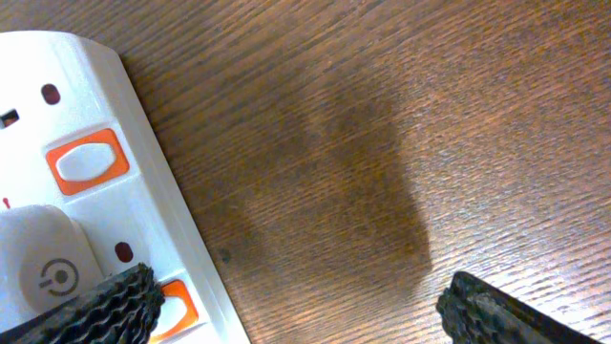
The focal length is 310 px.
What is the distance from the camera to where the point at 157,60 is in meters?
0.120

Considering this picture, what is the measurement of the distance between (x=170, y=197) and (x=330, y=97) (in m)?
0.067

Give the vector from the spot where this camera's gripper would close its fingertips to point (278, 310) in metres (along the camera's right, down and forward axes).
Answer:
(-0.009, 0.020, 0.026)

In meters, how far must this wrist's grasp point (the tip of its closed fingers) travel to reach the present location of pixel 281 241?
0.027

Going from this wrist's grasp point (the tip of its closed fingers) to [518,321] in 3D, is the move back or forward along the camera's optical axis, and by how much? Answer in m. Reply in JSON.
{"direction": "back", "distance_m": 0.031}

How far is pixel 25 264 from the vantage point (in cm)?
7.3

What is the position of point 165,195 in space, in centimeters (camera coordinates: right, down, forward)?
(-4.7, 0.8, 10.6)

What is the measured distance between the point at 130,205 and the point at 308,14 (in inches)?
3.54

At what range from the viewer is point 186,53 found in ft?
0.390

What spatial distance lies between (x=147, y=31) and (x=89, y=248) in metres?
0.083

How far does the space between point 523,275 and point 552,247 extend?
1.3 centimetres

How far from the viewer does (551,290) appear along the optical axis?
0.105m

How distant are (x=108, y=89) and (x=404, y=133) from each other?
0.103 meters

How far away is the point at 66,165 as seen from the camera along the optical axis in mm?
100

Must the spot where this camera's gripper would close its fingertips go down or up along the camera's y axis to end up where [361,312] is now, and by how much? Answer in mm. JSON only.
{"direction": "down", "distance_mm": 19}

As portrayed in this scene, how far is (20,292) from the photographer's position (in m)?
0.070

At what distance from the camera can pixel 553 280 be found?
0.105 meters

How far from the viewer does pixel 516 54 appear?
0.102 m

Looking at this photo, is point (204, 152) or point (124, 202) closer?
point (124, 202)

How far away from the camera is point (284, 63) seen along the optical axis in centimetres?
11.4

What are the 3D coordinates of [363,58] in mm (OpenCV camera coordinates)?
(21, -40, 110)

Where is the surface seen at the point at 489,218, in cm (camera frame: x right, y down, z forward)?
(6.5, 1.6, 10.7)

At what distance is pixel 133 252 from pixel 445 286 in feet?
0.353
